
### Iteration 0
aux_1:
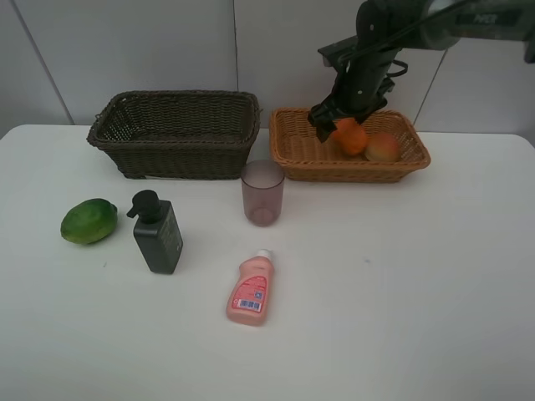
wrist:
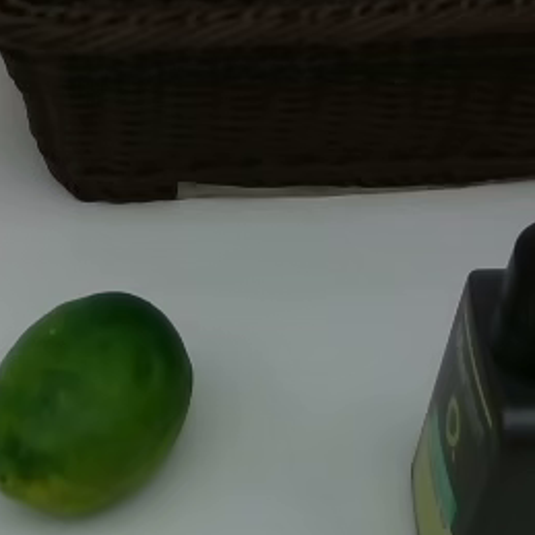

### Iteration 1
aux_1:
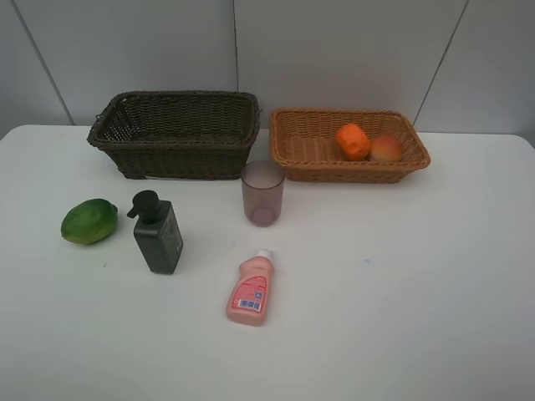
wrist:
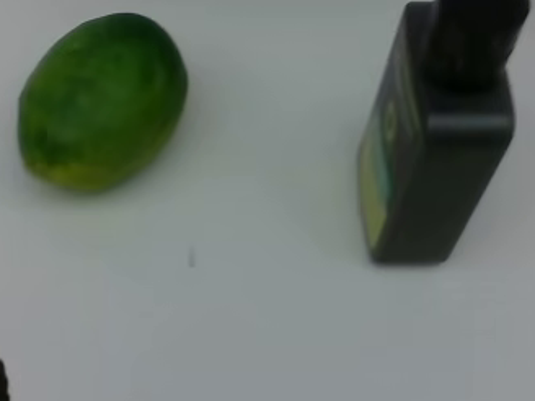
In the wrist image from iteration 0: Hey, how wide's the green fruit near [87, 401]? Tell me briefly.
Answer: My estimate is 6.3 centimeters.
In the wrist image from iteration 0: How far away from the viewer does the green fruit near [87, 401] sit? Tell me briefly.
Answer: About 39.2 centimeters.
